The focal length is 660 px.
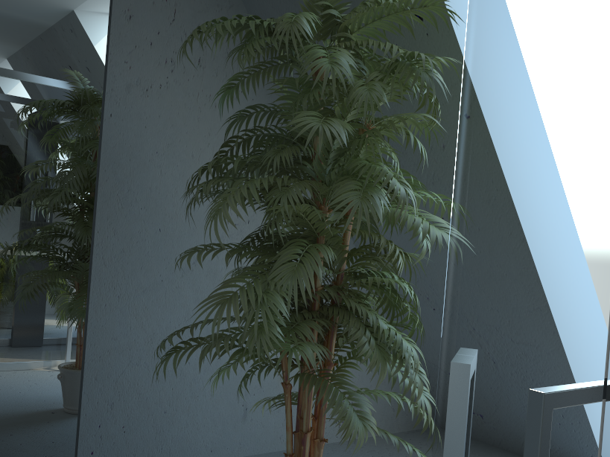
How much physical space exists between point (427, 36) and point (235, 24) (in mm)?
896

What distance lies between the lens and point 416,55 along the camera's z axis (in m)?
1.70

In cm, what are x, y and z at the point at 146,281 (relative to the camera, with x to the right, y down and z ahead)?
(-69, 23, 289)

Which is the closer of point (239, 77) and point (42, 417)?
point (239, 77)

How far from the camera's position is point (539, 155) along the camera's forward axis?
1.51 feet

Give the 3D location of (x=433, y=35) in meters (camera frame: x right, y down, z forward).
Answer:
(0.47, -0.71, 2.46)

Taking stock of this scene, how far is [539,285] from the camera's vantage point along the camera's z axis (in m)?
0.46

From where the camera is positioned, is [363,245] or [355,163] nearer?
[355,163]

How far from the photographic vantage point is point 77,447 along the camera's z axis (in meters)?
2.74

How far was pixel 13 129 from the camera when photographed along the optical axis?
2571mm

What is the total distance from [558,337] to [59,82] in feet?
8.49

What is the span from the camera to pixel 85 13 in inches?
107

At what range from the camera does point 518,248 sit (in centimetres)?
46

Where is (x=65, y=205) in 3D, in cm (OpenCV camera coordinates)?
(-97, -9, 270)

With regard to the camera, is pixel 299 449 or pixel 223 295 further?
pixel 299 449

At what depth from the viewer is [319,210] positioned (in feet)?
6.21

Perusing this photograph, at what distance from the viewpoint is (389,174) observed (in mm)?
1742

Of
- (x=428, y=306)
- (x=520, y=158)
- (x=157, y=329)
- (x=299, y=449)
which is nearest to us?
(x=520, y=158)

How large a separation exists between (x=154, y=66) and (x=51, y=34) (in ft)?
1.43

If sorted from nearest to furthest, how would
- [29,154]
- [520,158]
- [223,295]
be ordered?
[520,158] → [223,295] → [29,154]

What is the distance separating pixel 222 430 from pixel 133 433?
45 centimetres

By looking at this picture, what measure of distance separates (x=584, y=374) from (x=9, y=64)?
2595mm

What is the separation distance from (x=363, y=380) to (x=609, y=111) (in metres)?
3.37
